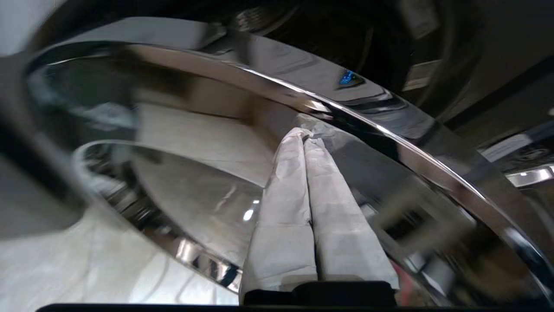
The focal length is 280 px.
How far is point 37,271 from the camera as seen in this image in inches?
29.41

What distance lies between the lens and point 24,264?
0.744 m

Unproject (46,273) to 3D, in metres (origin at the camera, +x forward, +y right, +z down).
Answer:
(0.750, -0.611, 0.309)

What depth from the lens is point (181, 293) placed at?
822 millimetres

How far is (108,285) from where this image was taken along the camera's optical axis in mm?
780

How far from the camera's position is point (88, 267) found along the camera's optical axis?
30.89 inches

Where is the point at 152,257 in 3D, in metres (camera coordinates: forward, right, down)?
(0.843, -0.371, 0.298)

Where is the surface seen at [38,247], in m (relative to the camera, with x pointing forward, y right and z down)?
(0.751, -0.633, 0.241)

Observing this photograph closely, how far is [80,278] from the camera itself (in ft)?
2.518

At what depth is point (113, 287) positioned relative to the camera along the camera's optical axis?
782mm

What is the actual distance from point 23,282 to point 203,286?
0.453 meters

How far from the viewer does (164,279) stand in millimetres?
830

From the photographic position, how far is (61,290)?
74.5cm
